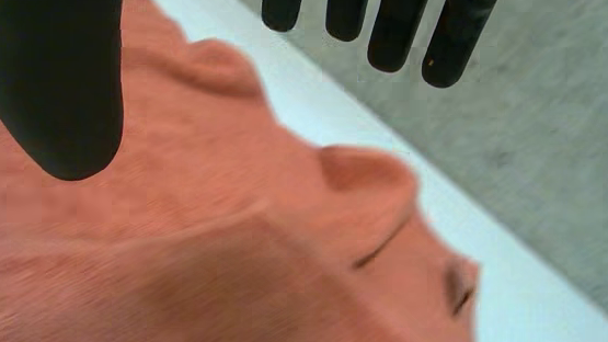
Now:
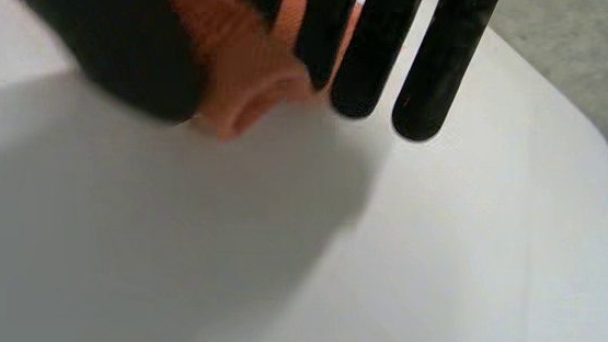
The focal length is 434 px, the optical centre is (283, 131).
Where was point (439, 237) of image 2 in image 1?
out of view
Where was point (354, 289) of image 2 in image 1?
out of view
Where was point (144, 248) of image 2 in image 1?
out of view
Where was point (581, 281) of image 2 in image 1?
out of view
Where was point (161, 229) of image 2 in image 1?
out of view
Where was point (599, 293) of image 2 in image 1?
out of view
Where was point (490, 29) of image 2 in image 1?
out of view
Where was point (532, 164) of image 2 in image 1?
out of view
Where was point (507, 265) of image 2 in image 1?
out of view
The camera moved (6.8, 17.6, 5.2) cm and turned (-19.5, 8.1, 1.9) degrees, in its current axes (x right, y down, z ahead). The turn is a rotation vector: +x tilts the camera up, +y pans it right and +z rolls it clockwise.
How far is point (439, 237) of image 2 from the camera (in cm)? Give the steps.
Same point in image 1: out of view, so can't triangulate
Depth ≈ 17.5 cm
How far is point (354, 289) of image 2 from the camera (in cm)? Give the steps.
Same point in image 1: out of view, so can't triangulate
Depth ≈ 13.4 cm
